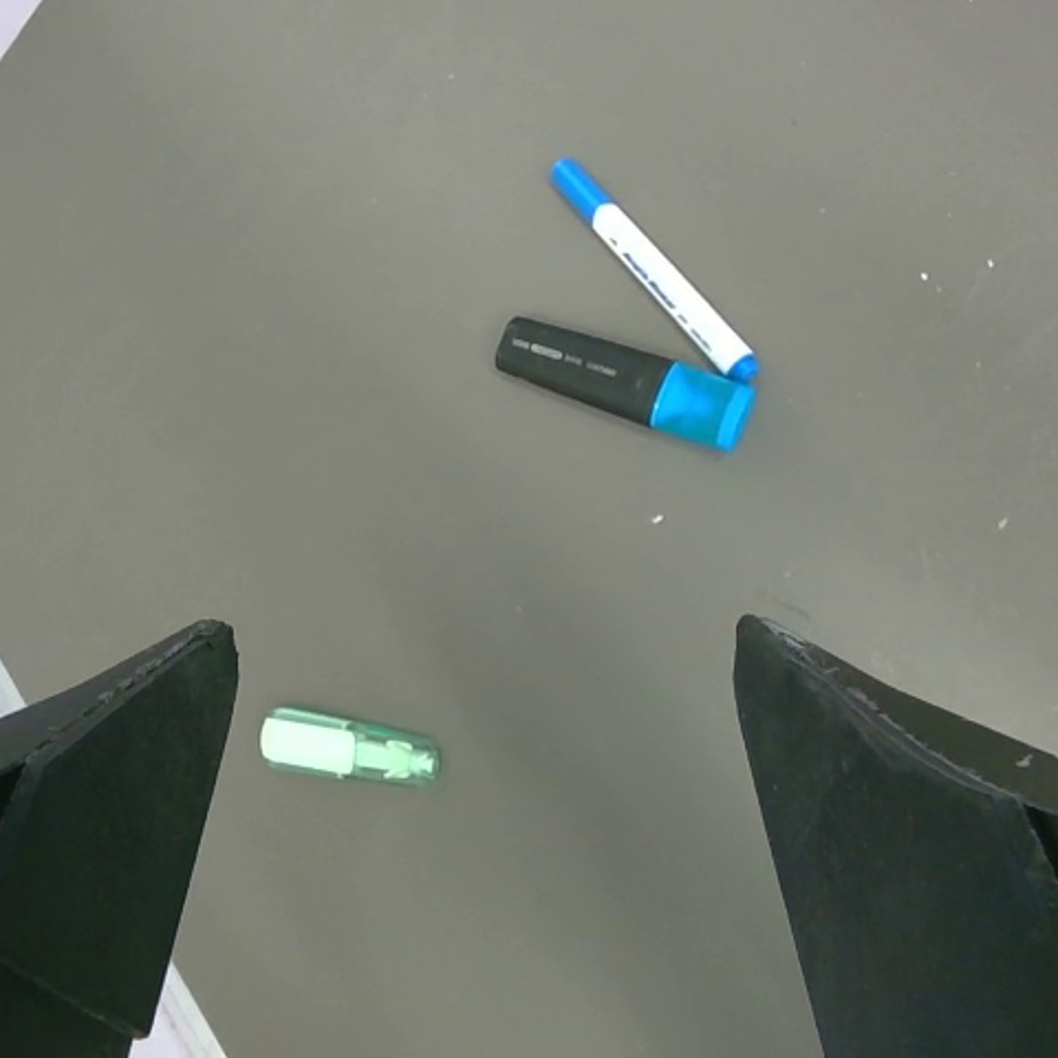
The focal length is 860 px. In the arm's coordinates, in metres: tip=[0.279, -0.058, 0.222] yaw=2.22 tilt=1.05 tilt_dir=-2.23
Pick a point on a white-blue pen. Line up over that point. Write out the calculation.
White-blue pen: pixel (679, 298)
Going straight down, the gripper lands at: (699, 641)
Gap right in the image ≈ 0.000 m
Gap up in the image ≈ 0.133 m
Image right, in the arm's axes = (cos(yaw), sin(yaw)) = (cos(2.22), sin(2.22)) = (-0.605, 0.797)
Image up, in the arm's axes = (-sin(yaw), cos(yaw)) = (-0.797, -0.605)
Move = gap right × image right + gap up × image up = 0.000 × (-0.605, 0.797) + 0.133 × (-0.797, -0.605) = (-0.106, -0.080) m
New position = tip + move = (0.279, -0.058) + (-0.106, -0.080) = (0.173, -0.138) m
Distance to move = √((-0.106)² + (-0.080)²) = 0.133 m
Lined up already (within 0.02 m)? 0.133 ≥ 0.02, so no
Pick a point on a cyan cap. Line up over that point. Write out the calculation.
Cyan cap: pixel (699, 406)
Going straight down, the gripper lands at: (699, 641)
Gap right in the image ≈ 0.007 m
Gap up in the image ≈ 0.087 m
Image right, in the arm's axes = (cos(yaw), sin(yaw)) = (cos(2.22), sin(2.22)) = (-0.605, 0.797)
Image up, in the arm's axes = (-sin(yaw), cos(yaw)) = (-0.797, -0.605)
Move = gap right × image right + gap up × image up = 0.007 × (-0.605, 0.797) + 0.087 × (-0.797, -0.605) = (-0.074, -0.047) m
New position = tip + move = (0.279, -0.058) + (-0.074, -0.047) = (0.205, -0.105) m
Distance to move = √((-0.074)² + (-0.047)²) = 0.088 m
Lined up already (within 0.02 m)? 0.088 ≥ 0.02, so no
